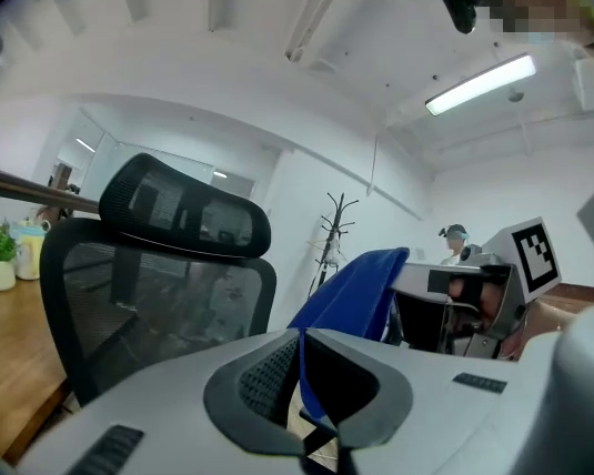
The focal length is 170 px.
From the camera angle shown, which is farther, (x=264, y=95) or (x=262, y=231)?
(x=264, y=95)

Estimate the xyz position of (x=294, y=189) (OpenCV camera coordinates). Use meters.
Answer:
(-0.024, -0.504, 1.717)

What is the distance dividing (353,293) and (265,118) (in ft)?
6.50

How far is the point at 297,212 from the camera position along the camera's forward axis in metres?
1.72

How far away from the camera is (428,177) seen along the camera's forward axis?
253.7cm

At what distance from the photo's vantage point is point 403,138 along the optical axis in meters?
2.19

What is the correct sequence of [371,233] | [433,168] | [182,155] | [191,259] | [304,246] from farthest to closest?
[182,155]
[433,168]
[371,233]
[304,246]
[191,259]

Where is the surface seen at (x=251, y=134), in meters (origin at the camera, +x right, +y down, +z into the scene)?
(-0.502, -1.141, 1.687)

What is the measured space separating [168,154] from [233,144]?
143.3 cm

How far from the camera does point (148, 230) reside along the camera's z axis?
24.1 centimetres

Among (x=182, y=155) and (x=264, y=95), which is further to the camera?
(x=182, y=155)

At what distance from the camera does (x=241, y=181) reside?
3.55 metres

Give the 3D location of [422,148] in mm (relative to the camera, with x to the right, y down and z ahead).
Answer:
(2031, -1498, 2201)

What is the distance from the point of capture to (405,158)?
7.611 feet

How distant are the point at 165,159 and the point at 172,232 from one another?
13.072 feet

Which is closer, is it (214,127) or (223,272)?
(223,272)

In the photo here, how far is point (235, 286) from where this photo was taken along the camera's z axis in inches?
16.25

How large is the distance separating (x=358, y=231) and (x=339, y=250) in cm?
63.0

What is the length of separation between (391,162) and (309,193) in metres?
1.47

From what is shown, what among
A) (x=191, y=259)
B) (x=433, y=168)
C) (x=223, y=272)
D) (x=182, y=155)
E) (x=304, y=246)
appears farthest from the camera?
(x=182, y=155)

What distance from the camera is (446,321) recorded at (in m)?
0.13

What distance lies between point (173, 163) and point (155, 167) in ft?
12.59

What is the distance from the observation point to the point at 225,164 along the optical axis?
10.776ft
